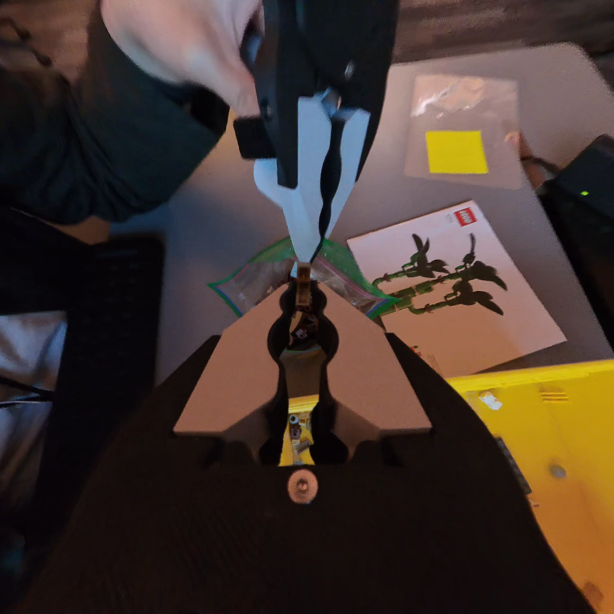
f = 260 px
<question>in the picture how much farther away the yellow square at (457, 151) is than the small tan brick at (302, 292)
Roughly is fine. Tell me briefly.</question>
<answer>By about 9 in.</answer>
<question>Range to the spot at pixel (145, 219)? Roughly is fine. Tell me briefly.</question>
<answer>14 in or so.</answer>
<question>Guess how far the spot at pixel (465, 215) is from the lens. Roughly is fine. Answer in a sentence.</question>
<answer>The camera is 13 in from the spot at pixel (465, 215).</answer>
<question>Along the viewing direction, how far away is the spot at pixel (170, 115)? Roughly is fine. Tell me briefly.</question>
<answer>Estimated at 8 in.</answer>
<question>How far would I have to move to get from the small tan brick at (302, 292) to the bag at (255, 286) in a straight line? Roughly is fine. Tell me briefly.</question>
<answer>Around 2 in.</answer>
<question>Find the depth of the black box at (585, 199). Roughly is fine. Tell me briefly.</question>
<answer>13 in or so.</answer>
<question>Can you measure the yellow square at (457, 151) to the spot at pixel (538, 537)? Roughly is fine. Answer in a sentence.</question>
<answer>It comes to 18 in.</answer>
